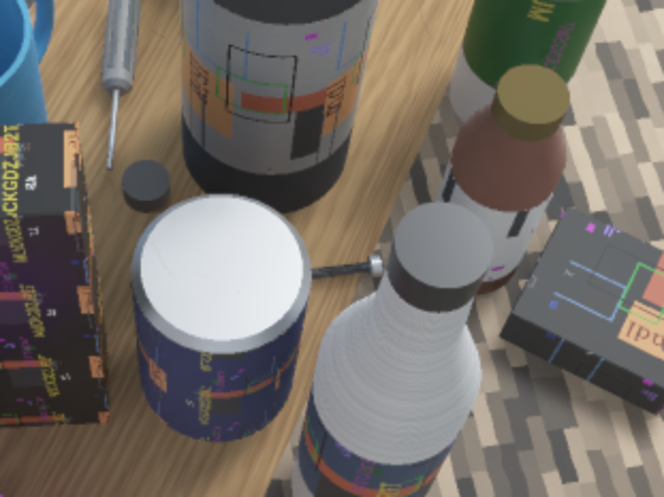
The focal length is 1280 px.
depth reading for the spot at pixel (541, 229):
67.4 cm
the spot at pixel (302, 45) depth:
54.0 cm
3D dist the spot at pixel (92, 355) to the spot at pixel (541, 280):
22.4 cm
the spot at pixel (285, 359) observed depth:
54.5 cm
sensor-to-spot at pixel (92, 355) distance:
52.9 cm
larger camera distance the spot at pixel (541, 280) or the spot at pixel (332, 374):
the spot at pixel (541, 280)
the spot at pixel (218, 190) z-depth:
65.3 cm
